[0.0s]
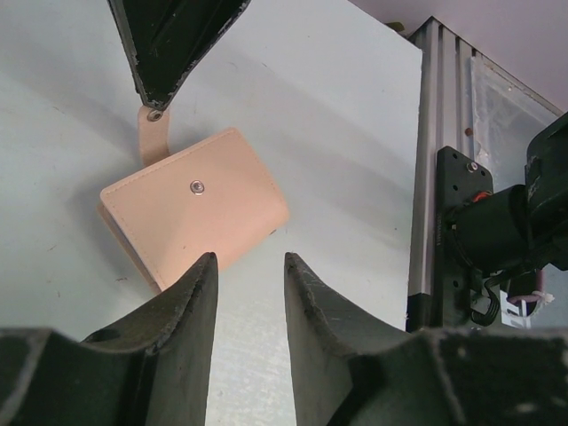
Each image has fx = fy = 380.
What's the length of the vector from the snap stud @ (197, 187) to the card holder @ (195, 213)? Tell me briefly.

Going straight from the snap stud @ (197, 187) to the card holder @ (195, 213) covers 1.6 centimeters.

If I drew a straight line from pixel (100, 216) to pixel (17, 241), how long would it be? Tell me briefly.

The estimated distance from pixel (17, 241) to pixel (100, 216) is 4.5 centimeters.

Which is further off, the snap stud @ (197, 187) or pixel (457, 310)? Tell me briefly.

Looking at the snap stud @ (197, 187) and pixel (457, 310), the one further back is pixel (457, 310).

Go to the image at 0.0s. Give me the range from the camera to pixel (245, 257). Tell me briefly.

In camera coordinates, pixel (245, 257) has a depth of 25.6 centimeters.

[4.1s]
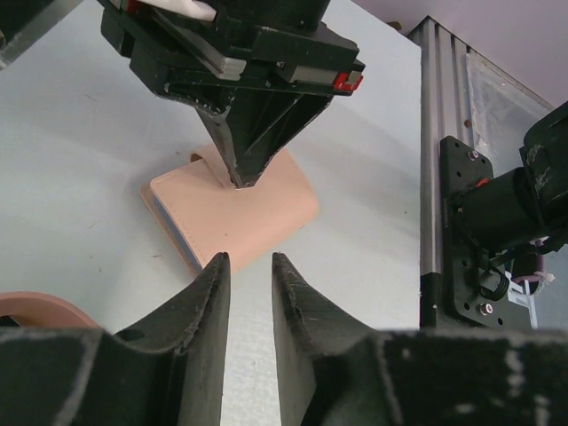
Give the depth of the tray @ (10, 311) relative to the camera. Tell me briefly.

The tray @ (10, 311) is at a depth of 15.8 centimeters.

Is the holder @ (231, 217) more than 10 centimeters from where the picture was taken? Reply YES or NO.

YES

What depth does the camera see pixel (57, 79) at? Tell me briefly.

Looking through the camera, pixel (57, 79) is about 23.5 centimeters away.

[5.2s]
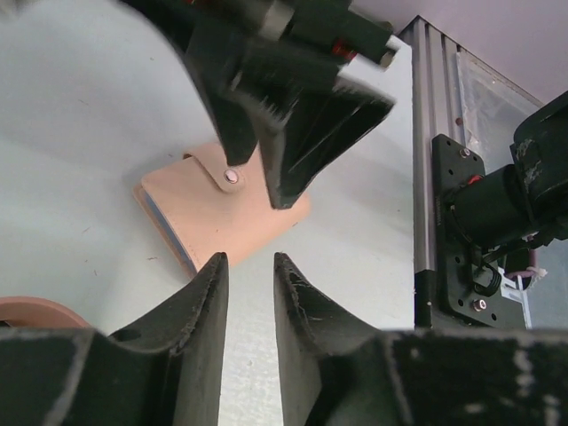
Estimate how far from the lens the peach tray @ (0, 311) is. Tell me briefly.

Measured from the camera, the peach tray @ (0, 311) is 14.9 centimeters away.

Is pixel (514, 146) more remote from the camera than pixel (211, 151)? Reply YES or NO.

YES

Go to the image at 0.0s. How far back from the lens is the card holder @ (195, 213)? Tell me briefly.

Looking through the camera, the card holder @ (195, 213) is about 22.2 centimeters away.

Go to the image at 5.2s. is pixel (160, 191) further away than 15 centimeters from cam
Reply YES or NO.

YES

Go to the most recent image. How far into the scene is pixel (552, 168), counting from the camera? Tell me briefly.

The range from the camera to pixel (552, 168) is 28.4 centimeters.

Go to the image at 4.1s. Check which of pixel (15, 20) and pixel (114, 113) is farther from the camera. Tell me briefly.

Comparing pixel (114, 113) and pixel (15, 20), the more distant object is pixel (114, 113).

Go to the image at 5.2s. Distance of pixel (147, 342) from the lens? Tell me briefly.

From the lens, pixel (147, 342) is about 6.6 centimeters away.

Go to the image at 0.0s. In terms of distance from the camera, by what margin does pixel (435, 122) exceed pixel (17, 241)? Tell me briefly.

Measured from the camera, pixel (435, 122) sits behind pixel (17, 241) by 23.1 centimeters.

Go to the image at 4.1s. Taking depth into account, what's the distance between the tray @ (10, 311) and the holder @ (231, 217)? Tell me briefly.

The 3D distance between the tray @ (10, 311) and the holder @ (231, 217) comes to 12.3 centimeters.

